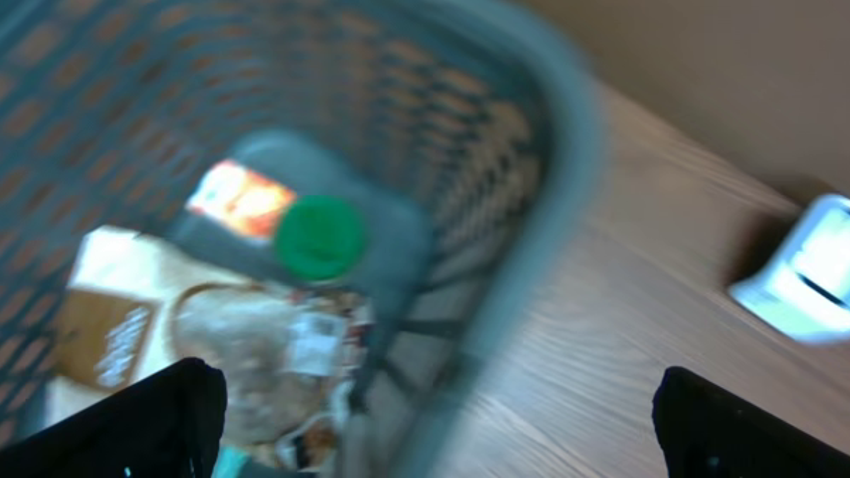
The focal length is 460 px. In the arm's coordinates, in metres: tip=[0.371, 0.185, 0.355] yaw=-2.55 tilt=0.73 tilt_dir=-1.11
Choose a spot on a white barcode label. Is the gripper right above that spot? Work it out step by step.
White barcode label: at (317, 328)
Spot straight below the gripper: (388, 361)
Gap right in the image ≈ -0.060 m
Gap up in the image ≈ 0.024 m
Image right, in the arm's axes = (cos(yaw), sin(yaw)) = (cos(-2.55), sin(-2.55)) = (-0.830, -0.558)
Image up, in the arm's axes = (-sin(yaw), cos(yaw)) = (0.558, -0.830)
Move = gap right × image right + gap up × image up = -0.060 × (-0.830, -0.558) + 0.024 × (0.558, -0.830) = (0.063, 0.014) m
Goal = tip + move = (0.371, 0.185) + (0.063, 0.014) = (0.434, 0.199) m
Length of the move = √(0.063² + 0.014²) = 0.065 m
Lined up (within 0.02 m)? 0.065 ≥ 0.02, so no
